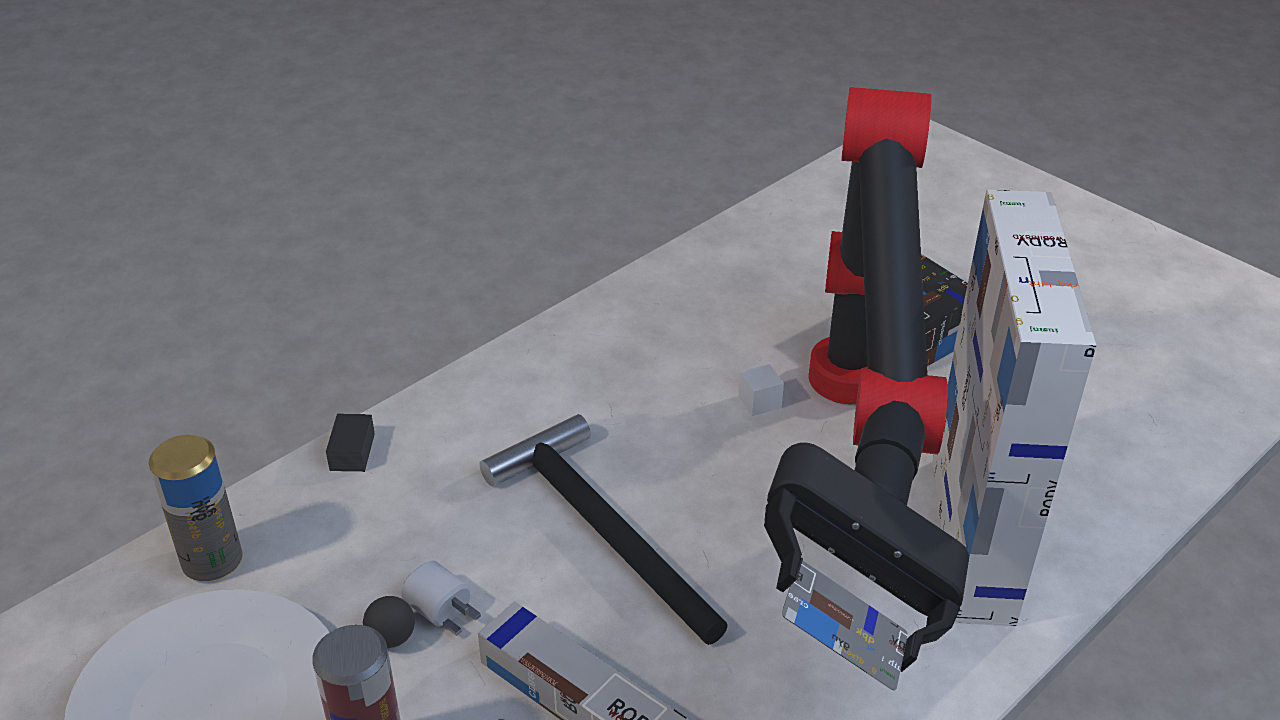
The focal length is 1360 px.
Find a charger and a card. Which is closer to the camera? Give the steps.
Charger: at (438, 595), depth ≈ 113.5 cm
Card: at (846, 625), depth ≈ 85.0 cm
Depths: 85.0 < 113.5
Closer to the camera: card
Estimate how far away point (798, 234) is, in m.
1.60
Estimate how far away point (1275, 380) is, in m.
1.40
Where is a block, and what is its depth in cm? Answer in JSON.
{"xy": [350, 442], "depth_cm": 128.9}
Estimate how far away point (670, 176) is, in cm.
333.7
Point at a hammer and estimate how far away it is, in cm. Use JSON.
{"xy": [603, 519], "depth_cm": 121.7}
